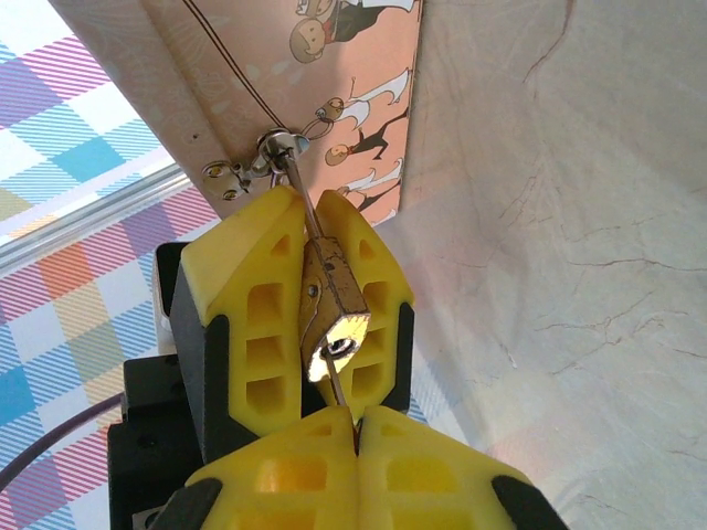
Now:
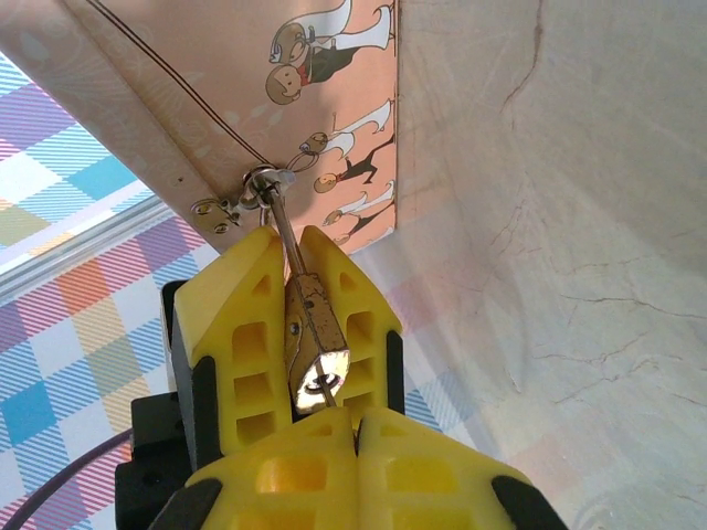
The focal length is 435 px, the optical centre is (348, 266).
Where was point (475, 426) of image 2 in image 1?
[463, 410]
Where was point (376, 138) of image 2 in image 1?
[390, 110]
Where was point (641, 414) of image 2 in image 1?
[641, 374]
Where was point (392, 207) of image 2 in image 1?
[398, 187]
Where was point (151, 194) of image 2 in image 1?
[140, 177]
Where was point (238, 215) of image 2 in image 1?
[248, 182]
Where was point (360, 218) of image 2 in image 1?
[366, 196]
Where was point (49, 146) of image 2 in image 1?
[34, 124]
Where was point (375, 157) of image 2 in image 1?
[387, 131]
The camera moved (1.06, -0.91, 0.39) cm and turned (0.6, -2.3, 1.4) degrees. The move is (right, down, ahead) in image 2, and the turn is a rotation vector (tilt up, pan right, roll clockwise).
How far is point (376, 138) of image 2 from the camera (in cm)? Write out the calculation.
Match in image 1: (390, 110)
Lens distortion: small
Without the rotation = (390, 110) rotated by (-0.6, 2.3, -1.4) degrees = (404, 113)
Parallax in x = 404 - 376 = 28 px
Pixels from centre = 404 - 348 = 56 px
Depth = (focal length * move right - pixels from centre * move ahead) / parallax = (435 * 1.06 - 56 * 0.39) / 28 = (461.1 - 21.84) / 28 = 439.26 / 28 = 15.7 cm
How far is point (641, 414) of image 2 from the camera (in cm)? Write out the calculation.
Match in image 1: (641, 374)
Lens distortion: small
Without the rotation = (641, 374) rotated by (-0.6, 2.3, -1.4) degrees = (671, 374)
Parallax in y = 374 - 414 = -40 px
Pixels from centre = 374 - 266 = 108 px
Depth = (focal length * move down - pixels from centre * move ahead) / parallax = (435 * (-0.91) - 108 * 0.39) / (-40) = (-395.85 - 42.12) / (-40) = -437.97 / (-40) = 10.9 cm
